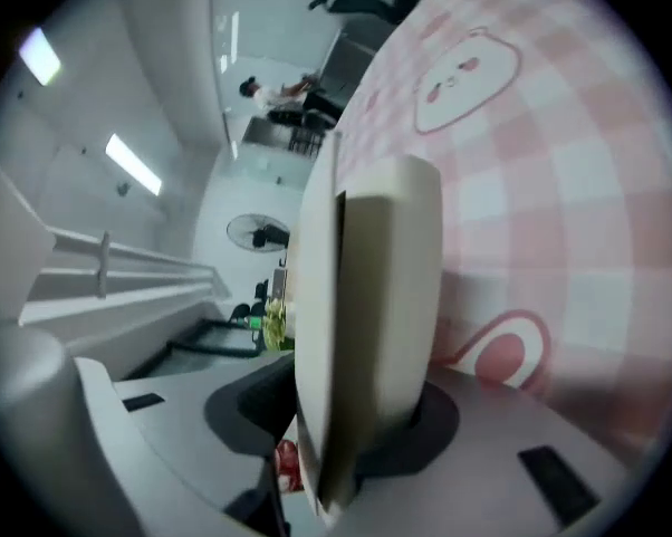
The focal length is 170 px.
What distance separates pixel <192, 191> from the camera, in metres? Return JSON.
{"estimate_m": 2.46}
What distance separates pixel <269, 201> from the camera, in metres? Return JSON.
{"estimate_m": 2.96}
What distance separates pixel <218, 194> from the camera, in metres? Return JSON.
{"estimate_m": 2.64}
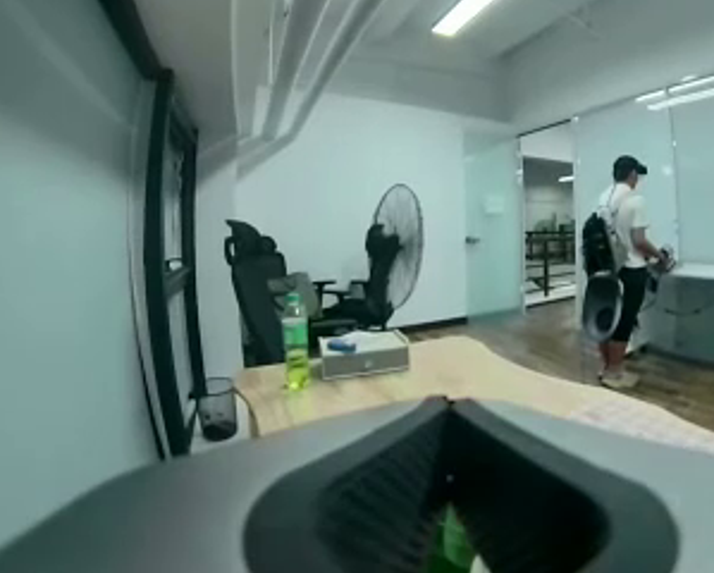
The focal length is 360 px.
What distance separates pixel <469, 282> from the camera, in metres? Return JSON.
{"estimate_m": 3.64}
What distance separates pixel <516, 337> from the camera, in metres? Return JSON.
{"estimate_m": 3.19}
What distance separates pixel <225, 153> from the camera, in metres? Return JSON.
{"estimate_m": 2.10}
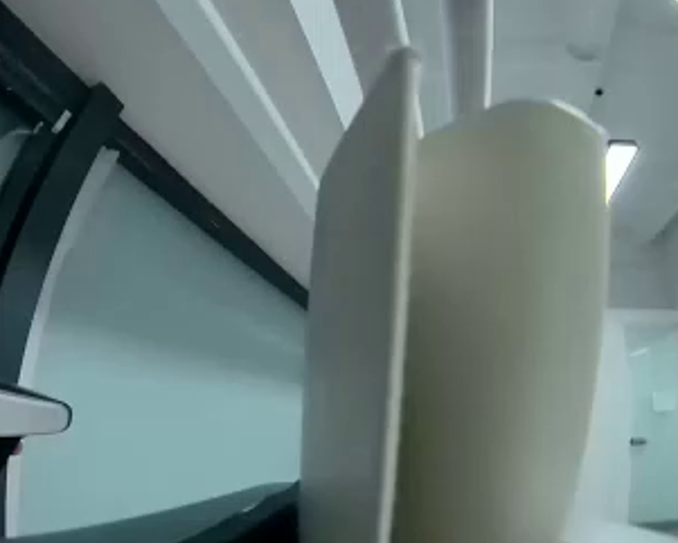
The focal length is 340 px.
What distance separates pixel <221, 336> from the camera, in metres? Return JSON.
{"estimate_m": 1.15}
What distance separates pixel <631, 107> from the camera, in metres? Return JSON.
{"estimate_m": 1.71}
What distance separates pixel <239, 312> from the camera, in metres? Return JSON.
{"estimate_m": 1.25}
